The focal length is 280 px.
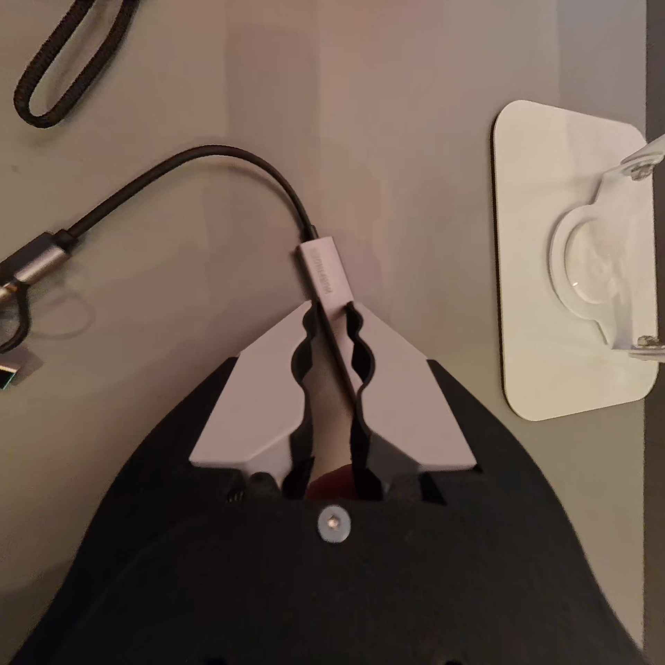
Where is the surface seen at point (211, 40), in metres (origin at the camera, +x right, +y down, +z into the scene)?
(-0.061, -0.148, 0.141)

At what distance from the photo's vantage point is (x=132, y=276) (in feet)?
0.43

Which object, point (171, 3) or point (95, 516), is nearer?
point (95, 516)

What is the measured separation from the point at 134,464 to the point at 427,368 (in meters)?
0.08

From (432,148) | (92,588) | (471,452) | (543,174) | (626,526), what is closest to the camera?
(92,588)

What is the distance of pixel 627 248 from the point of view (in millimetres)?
227

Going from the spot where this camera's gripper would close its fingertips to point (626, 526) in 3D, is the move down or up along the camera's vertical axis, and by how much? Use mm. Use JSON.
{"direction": "down", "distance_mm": 180}

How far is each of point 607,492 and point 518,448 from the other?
26.5cm

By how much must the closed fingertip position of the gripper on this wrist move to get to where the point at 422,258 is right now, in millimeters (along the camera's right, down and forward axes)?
(57, -33, 26)

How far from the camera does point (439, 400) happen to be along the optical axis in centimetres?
7.9

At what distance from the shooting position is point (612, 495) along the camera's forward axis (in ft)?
0.76

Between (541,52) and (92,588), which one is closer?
(92,588)

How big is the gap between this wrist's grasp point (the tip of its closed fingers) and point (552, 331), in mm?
173

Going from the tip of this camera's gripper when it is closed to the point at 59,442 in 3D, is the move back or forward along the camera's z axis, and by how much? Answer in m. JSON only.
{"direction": "back", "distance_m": 0.029}

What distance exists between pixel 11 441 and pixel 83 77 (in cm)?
16.1

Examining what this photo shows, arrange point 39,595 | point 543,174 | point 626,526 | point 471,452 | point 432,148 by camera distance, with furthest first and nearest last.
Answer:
point 626,526, point 543,174, point 432,148, point 39,595, point 471,452

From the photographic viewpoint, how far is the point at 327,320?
0.15 m

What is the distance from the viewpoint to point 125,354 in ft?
0.43

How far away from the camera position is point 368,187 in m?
0.17

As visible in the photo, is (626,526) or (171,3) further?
(626,526)

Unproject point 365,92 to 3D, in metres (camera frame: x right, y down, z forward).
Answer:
(0.020, -0.143, 0.166)

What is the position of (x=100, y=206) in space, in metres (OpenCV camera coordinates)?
(-0.103, -0.056, 0.124)

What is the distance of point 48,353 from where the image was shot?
0.402 feet

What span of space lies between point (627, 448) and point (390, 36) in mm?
359

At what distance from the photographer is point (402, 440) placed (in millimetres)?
68

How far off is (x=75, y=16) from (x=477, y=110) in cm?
22.0

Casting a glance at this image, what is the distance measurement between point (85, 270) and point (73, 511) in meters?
0.11
